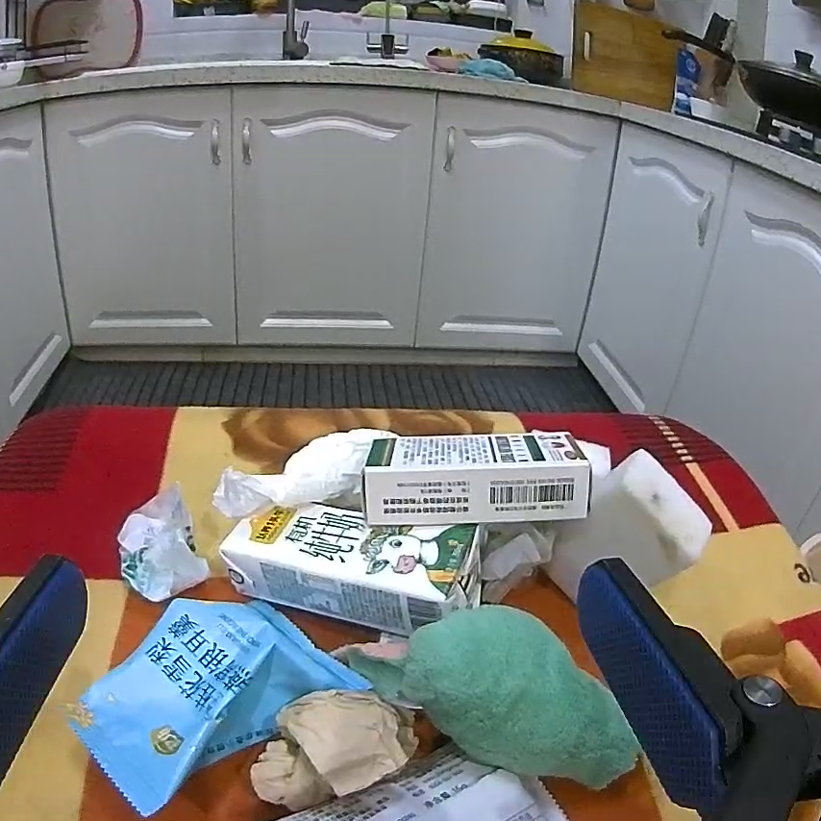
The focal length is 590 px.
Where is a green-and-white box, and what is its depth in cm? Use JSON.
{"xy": [476, 478], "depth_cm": 25.2}
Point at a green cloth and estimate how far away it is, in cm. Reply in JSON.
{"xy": [514, 689], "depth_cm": 18.9}
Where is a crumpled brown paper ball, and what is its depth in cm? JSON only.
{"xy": [336, 747], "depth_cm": 18.4}
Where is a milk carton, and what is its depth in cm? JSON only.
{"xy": [356, 559], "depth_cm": 25.5}
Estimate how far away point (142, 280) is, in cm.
140.1
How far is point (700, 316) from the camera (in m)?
0.98
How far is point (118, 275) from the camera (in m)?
1.39
